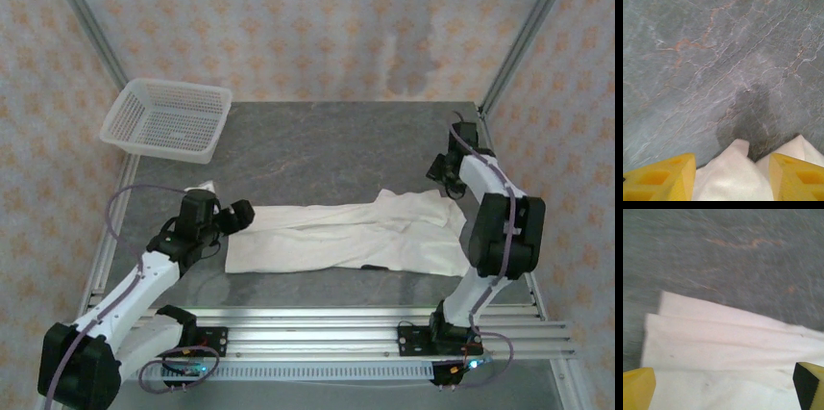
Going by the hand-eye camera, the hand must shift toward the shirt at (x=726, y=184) down.
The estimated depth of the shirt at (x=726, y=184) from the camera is thirteen centimetres.
